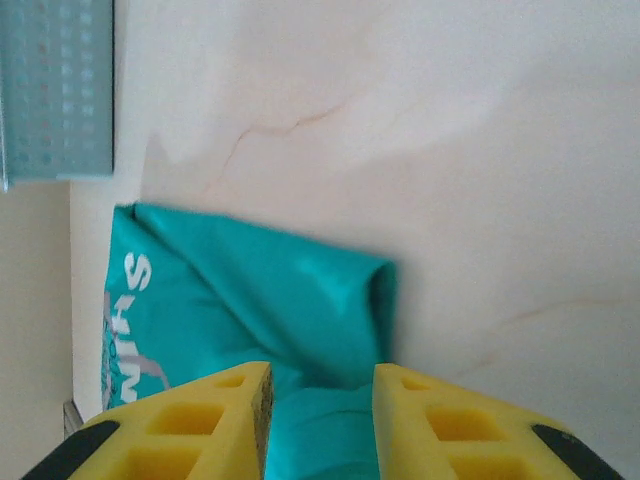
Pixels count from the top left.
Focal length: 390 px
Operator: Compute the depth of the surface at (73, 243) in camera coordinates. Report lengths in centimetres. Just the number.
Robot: 51.4
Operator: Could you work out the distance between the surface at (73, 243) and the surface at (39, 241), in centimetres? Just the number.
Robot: 8.9
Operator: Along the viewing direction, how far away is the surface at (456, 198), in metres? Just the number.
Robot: 0.124
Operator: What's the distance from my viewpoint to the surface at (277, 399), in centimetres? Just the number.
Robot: 15.0
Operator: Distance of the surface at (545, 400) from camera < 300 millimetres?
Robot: Yep.
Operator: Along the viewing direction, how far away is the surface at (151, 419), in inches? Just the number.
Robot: 2.6
